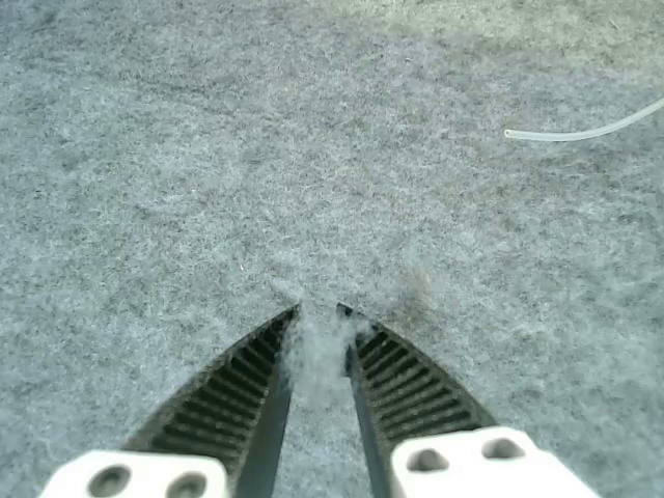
**Question:** Please estimate how far the loose tube @ (581, 136) lies from the spot at (439, 84). (in mm) Tell me briefly.
**Answer:** Going straight from the loose tube @ (581, 136) to the spot at (439, 84) covers 62 millimetres.

**Question:** How far into the scene is the spot at (258, 371), counting from the camera? (in mm) Tell me briefly.
**Answer:** The spot at (258, 371) has a depth from the camera of 107 millimetres.

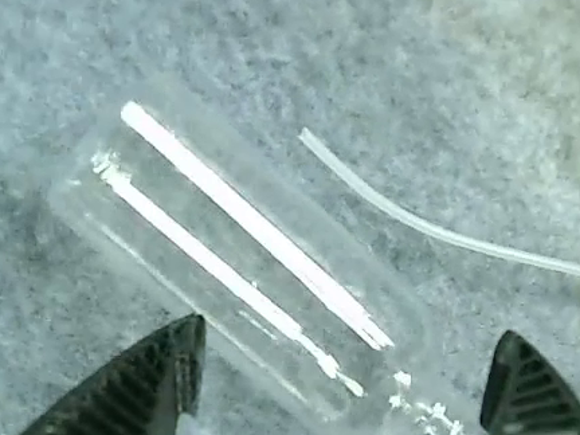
**Question:** Please estimate how far the spot at (324, 377) lies from the loose bottle @ (239, 254). (in mm) Tell me briefly.
**Answer:** Going straight from the spot at (324, 377) to the loose bottle @ (239, 254) covers 41 millimetres.

**Question:** How far into the scene is the loose bottle @ (239, 254), counting from the camera? (in mm) Tell me briefly.
**Answer:** The loose bottle @ (239, 254) has a depth from the camera of 164 millimetres.

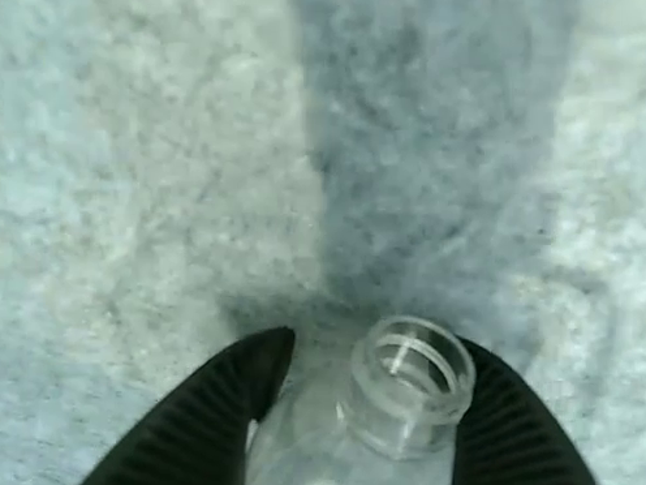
**Question:** Please estimate how far the spot at (526, 234) lies from the open-necked bottle @ (404, 381). (in mm) Tell me briefly.
**Answer:** Going straight from the spot at (526, 234) to the open-necked bottle @ (404, 381) covers 33 millimetres.

**Question:** How far into the scene is the open-necked bottle @ (404, 381), counting from the camera? (in mm) Tell me briefly.
**Answer:** The open-necked bottle @ (404, 381) has a depth from the camera of 100 millimetres.

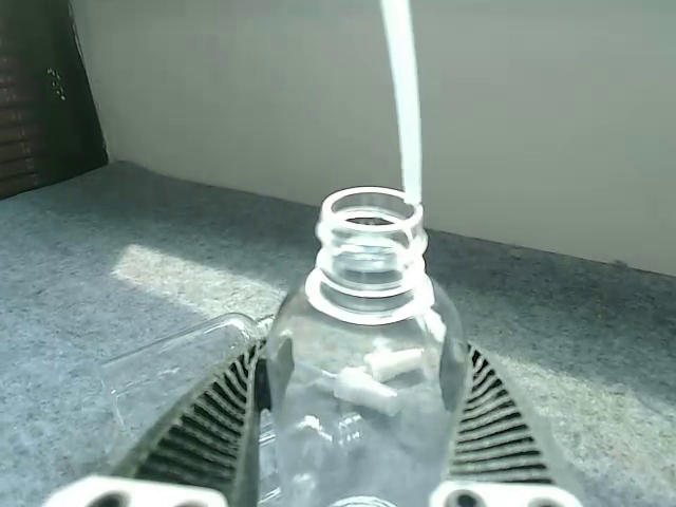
**Question:** Please estimate how far the spot at (466, 425) lies from the held bottle @ (364, 423). (in mm) Tell me briefly.
**Answer:** Going straight from the spot at (466, 425) to the held bottle @ (364, 423) covers 24 millimetres.

**Question:** How far into the scene is the held bottle @ (364, 423), counting from the camera? (in mm) Tell me briefly.
**Answer:** The held bottle @ (364, 423) has a depth from the camera of 111 millimetres.

